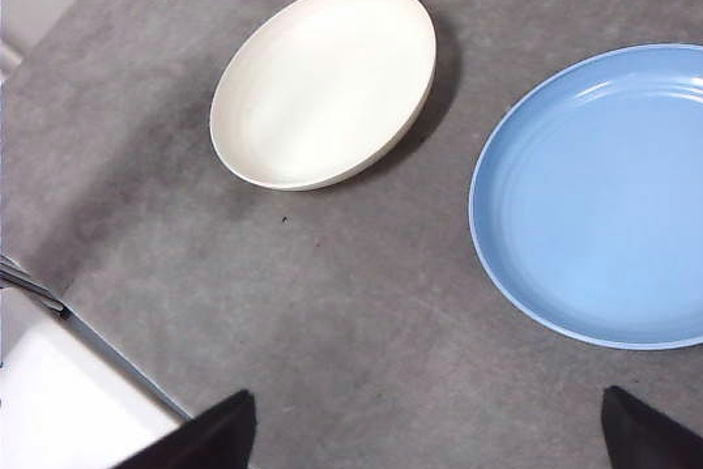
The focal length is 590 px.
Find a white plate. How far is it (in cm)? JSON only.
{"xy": [324, 82], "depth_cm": 49.9}
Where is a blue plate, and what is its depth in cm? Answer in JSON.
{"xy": [653, 192], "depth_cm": 35.5}
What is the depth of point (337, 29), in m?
0.517
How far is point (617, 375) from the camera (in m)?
0.324
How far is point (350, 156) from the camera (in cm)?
44.5
